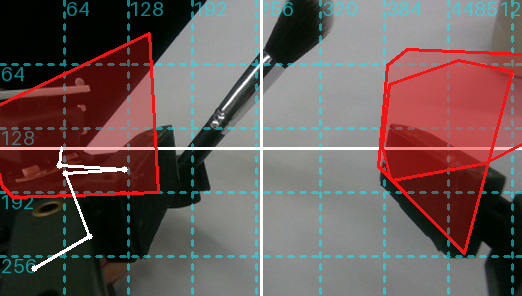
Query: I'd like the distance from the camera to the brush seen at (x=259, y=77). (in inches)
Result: ~5.0 inches
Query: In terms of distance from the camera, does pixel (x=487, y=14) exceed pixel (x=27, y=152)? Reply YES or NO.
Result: YES
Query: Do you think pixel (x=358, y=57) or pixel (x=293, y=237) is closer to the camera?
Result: pixel (x=293, y=237)
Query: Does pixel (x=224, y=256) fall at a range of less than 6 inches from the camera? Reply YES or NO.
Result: NO
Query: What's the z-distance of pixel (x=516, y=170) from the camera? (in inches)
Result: ~6.3 inches
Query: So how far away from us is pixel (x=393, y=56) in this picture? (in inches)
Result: ~9.8 inches
